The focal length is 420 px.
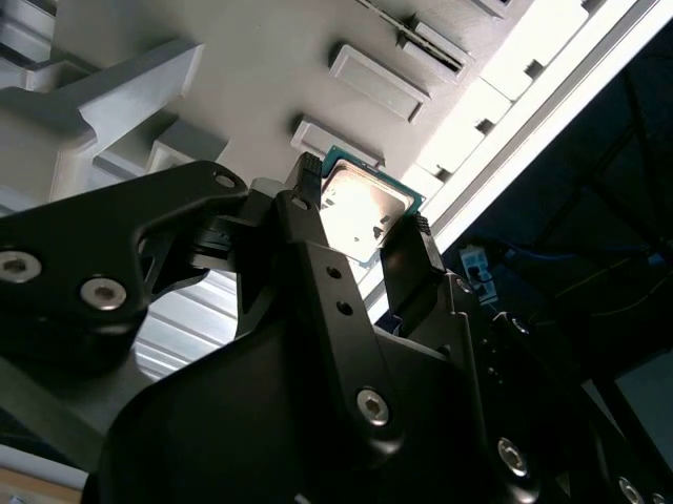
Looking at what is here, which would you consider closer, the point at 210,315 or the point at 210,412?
the point at 210,412

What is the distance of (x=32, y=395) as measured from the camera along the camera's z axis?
0.199 ft

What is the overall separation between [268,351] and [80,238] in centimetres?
3.8

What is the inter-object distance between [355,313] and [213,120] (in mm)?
212

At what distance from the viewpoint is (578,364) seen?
61.19 inches

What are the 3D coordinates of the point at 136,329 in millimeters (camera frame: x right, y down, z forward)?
(-32, 13, 66)

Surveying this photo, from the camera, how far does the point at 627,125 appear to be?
1041 millimetres

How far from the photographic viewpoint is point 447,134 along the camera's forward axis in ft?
0.863

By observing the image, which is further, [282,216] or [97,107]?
[97,107]

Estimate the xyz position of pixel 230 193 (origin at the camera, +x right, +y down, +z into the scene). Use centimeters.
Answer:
(-2.6, -1.4, 10.5)

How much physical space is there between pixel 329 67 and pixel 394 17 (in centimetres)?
4.3

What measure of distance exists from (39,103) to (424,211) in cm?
23.0

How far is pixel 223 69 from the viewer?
0.239m

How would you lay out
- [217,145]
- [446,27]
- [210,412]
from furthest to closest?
[217,145], [446,27], [210,412]

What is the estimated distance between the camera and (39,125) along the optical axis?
0.120 m

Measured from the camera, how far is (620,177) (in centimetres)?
112.1

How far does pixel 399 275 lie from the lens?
14.4cm

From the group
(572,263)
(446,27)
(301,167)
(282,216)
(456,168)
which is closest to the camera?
(282,216)

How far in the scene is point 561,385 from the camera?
9.9 centimetres

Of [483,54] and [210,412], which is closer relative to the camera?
[210,412]

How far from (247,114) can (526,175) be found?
1058 mm

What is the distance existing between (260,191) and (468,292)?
2.69 inches

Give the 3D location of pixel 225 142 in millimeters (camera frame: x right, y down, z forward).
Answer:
(-69, -68, 262)
